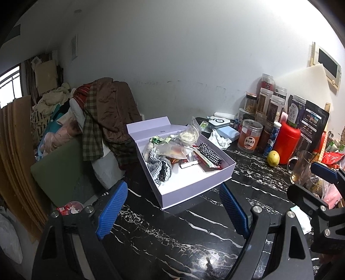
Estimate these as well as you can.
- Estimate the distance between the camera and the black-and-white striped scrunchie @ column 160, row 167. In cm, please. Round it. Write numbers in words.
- Thirty-three centimetres.
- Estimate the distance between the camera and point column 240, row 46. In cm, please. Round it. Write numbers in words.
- Forty-three centimetres.
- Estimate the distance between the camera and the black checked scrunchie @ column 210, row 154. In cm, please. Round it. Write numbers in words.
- Thirty-nine centimetres.
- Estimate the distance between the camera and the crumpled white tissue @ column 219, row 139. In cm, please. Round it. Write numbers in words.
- Fifty-two centimetres.
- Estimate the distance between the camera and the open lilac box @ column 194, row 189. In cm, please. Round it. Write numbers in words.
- Twenty-nine centimetres.
